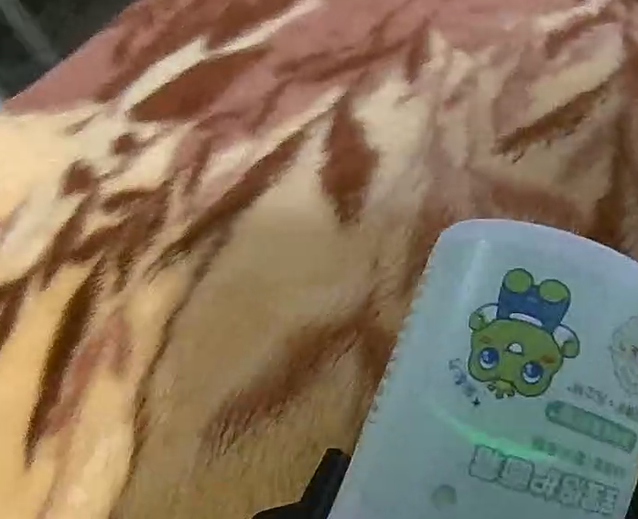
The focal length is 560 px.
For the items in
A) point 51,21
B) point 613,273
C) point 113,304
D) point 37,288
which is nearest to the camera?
point 613,273

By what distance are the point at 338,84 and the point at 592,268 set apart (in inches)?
6.30

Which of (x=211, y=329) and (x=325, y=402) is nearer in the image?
(x=325, y=402)

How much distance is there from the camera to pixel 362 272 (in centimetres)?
15.1

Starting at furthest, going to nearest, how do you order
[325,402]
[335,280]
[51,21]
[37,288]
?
[51,21] → [37,288] → [335,280] → [325,402]

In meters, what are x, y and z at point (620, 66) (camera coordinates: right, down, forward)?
(0.093, -0.066, 0.157)

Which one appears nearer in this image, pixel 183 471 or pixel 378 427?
pixel 378 427

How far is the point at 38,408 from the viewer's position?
192 millimetres

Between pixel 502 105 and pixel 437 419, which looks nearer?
pixel 437 419

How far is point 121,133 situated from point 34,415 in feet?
0.461

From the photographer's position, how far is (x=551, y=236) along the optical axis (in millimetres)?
80

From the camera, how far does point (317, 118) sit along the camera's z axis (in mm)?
208

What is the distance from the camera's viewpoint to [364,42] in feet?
0.745

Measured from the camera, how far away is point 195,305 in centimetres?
17.5

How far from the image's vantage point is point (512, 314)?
0.077 m

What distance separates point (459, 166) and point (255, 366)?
8.0cm

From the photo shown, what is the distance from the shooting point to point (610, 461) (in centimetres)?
7.2

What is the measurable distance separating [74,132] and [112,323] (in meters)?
0.155

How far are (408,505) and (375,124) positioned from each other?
0.142m

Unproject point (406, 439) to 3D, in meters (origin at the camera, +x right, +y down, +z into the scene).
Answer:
(0.012, 0.026, 0.079)

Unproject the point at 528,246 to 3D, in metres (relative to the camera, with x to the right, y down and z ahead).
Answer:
(0.031, -0.002, 0.079)

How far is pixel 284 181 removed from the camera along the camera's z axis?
0.193m

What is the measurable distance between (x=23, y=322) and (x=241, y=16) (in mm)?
188
